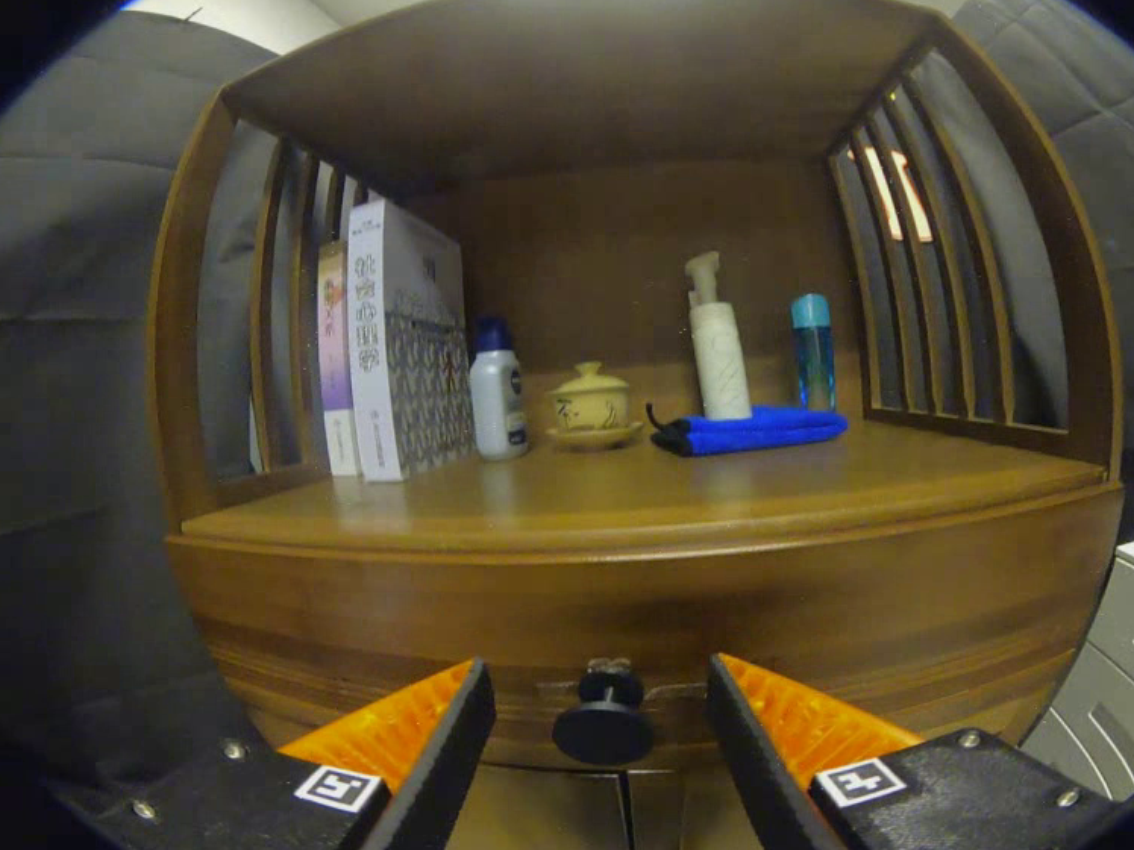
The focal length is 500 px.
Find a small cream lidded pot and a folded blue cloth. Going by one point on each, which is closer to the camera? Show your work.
Small cream lidded pot: pixel (592, 405), depth ≈ 40.4 cm
Folded blue cloth: pixel (755, 431), depth ≈ 35.1 cm
Compare the depths: 35.1 < 40.4
Answer: folded blue cloth
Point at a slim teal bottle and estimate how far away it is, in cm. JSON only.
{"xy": [813, 352], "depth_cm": 40.7}
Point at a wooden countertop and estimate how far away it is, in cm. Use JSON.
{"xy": [657, 488], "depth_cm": 25.7}
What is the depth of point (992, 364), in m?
0.25
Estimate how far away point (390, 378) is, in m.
0.33
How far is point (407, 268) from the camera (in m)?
0.35
